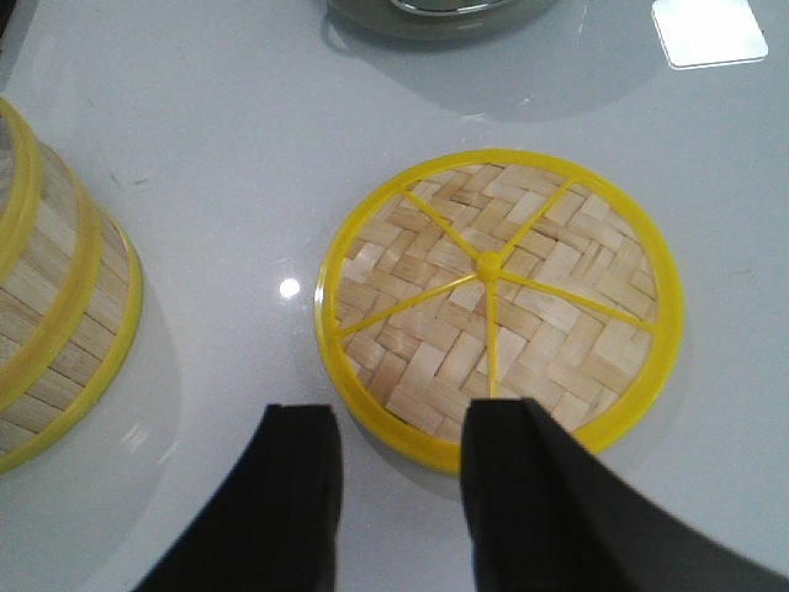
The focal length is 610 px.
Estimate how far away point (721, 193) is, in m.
0.407
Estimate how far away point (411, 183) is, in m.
0.415
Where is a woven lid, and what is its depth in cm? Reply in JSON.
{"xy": [494, 271], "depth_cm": 34.9}
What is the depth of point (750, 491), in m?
0.320
